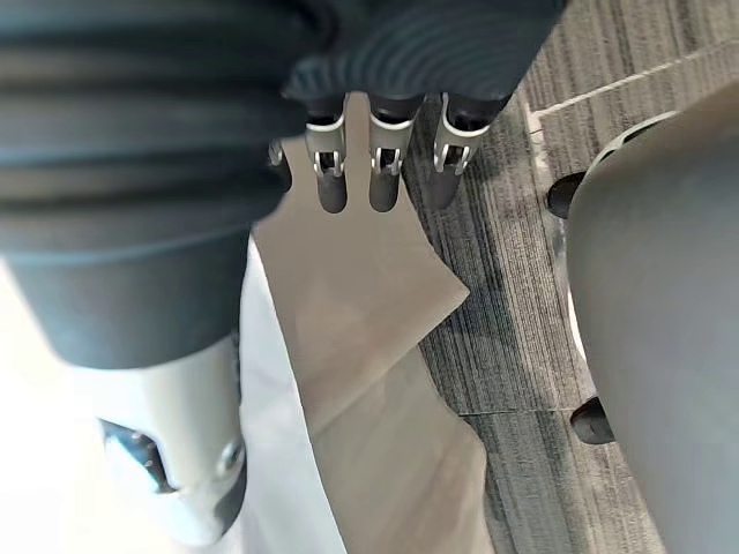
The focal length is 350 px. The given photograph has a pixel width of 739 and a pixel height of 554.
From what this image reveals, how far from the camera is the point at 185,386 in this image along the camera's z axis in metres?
0.07

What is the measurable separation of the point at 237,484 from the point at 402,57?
0.319 ft

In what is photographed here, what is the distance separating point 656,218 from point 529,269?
470mm

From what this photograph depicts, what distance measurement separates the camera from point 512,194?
1.821 ft

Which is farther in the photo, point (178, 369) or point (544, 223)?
point (544, 223)

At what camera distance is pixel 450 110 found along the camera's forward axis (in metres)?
0.11

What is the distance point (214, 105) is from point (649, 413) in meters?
0.19

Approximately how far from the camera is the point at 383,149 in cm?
13.4

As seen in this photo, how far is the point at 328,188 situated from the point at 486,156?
0.48 meters

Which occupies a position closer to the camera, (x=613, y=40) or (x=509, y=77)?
(x=509, y=77)

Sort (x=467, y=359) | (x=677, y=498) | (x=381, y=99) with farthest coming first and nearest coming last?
(x=467, y=359) > (x=677, y=498) > (x=381, y=99)

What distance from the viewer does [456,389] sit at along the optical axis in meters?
0.65

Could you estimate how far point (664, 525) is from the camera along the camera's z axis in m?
0.16

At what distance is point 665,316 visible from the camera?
13.4 cm

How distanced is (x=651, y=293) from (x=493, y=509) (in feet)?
2.20

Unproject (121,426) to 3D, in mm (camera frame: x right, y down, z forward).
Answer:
(-44, 25, 64)

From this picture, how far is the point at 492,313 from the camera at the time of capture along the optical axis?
23.71 inches

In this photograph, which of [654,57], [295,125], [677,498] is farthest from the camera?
[654,57]

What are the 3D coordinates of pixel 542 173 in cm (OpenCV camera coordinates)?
(27.8, -17.9, 53.2)

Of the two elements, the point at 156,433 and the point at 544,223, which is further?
the point at 544,223

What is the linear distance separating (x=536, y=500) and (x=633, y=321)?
24.97 inches

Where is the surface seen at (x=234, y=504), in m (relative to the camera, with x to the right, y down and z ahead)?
(-0.031, 0.053, 0.087)

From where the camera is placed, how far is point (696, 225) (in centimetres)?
12.1
